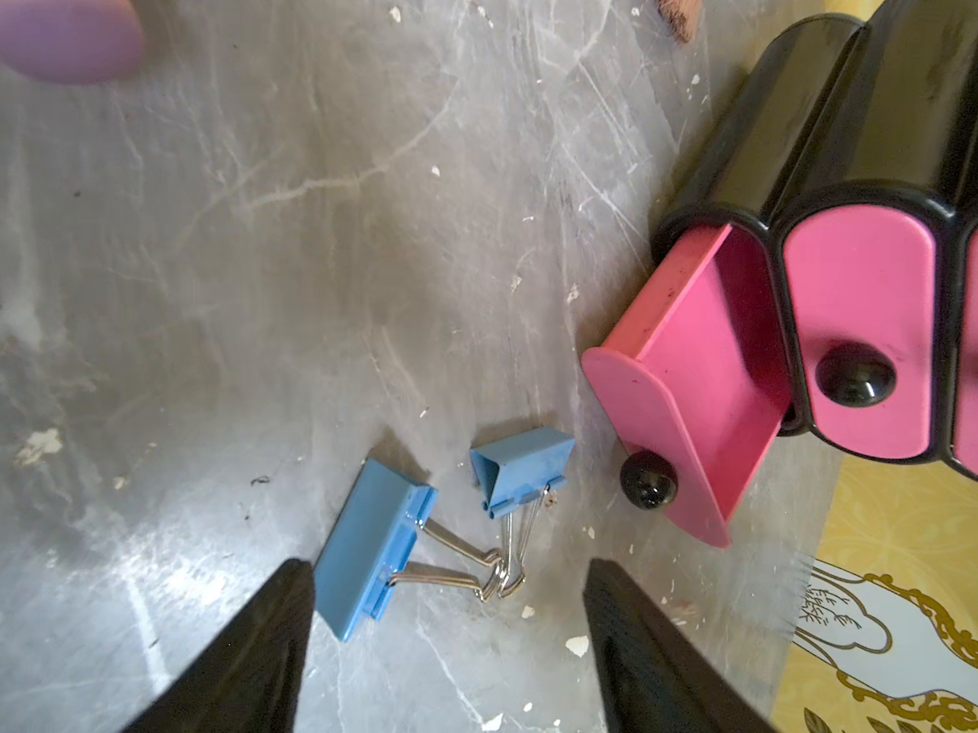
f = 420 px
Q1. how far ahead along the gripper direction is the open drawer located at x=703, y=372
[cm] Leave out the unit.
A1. 19.5

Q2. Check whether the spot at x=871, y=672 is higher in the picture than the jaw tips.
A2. no

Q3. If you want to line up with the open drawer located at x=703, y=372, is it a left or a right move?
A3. right

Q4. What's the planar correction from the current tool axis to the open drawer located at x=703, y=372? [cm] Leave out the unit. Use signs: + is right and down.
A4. 18.5, 6.1

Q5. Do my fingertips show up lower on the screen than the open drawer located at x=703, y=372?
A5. yes

